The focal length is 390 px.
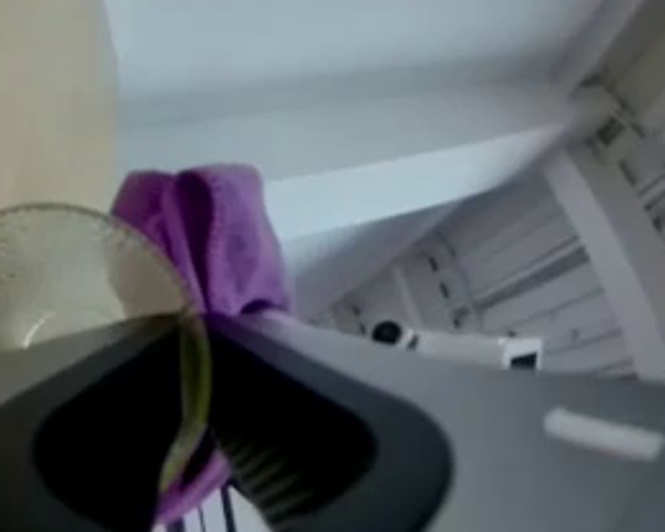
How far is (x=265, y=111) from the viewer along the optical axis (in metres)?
1.129

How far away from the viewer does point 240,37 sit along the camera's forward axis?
816 mm

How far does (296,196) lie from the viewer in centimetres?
122.4

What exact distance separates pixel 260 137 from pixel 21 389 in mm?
1121

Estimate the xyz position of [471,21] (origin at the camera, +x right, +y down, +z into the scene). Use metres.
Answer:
(0.480, -0.689, 1.095)

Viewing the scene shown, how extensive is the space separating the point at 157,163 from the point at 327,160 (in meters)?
0.497

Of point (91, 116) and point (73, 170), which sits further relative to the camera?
point (91, 116)

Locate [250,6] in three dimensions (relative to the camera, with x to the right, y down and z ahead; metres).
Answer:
(-0.147, -0.576, 0.739)

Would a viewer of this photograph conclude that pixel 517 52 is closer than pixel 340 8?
No

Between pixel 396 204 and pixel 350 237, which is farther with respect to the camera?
pixel 350 237

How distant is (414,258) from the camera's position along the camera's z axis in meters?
3.514

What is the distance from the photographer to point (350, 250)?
9.736 ft

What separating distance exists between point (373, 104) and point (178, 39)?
713 mm

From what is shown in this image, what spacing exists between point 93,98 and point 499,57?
4.708 feet

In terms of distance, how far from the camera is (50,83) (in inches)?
8.05

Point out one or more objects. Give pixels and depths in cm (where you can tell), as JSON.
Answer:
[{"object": "mug", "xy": [19, 286], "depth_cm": 10.2}, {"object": "purple cloth", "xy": [206, 227]}]

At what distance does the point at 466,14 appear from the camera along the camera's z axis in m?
1.055

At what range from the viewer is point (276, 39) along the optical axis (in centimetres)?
87.2
